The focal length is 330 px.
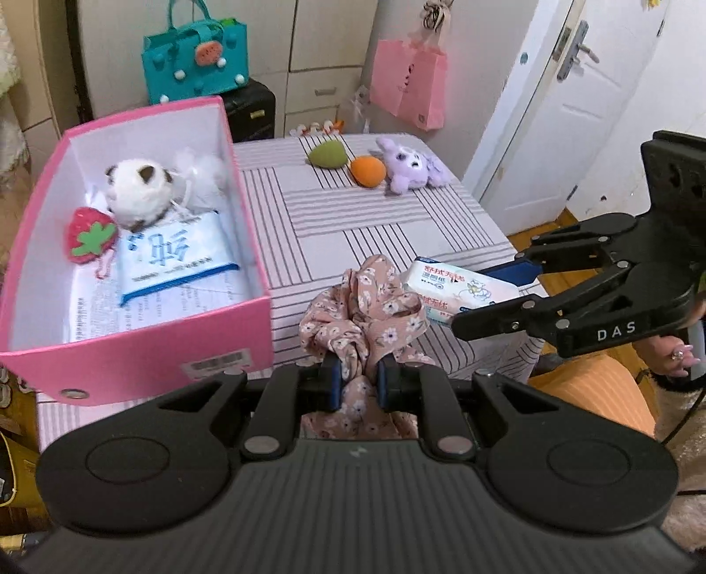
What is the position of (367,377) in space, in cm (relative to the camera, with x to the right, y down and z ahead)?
(0.4, 4.2, 12.6)

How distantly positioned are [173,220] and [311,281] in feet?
0.573

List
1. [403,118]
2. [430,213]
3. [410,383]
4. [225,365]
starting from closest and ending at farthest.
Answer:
[410,383]
[225,365]
[430,213]
[403,118]

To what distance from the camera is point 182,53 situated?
2.014 feet

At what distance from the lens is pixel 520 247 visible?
4.735 feet

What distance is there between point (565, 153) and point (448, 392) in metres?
1.433

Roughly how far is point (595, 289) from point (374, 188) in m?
0.336

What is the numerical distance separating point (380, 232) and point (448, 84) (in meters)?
0.783

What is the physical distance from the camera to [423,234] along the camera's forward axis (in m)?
0.400

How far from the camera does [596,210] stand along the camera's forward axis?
1421 mm

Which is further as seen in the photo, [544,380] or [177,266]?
[544,380]

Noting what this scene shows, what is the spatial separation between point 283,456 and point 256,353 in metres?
0.182

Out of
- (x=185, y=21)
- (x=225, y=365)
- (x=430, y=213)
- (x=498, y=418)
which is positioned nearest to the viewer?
(x=498, y=418)

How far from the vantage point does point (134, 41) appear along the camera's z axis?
598 millimetres

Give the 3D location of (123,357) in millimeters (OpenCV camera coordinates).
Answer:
(-141, 52, 158)

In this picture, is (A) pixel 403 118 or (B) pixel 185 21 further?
(A) pixel 403 118

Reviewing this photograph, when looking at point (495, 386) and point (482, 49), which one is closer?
point (495, 386)

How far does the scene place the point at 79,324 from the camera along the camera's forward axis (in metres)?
0.230

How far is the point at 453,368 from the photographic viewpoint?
0.296 m

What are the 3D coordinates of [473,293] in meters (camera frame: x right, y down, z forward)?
(0.073, 0.013, 0.196)

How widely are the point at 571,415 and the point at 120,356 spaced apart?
0.217m

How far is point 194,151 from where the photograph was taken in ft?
1.144

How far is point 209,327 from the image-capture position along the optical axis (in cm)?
17.3
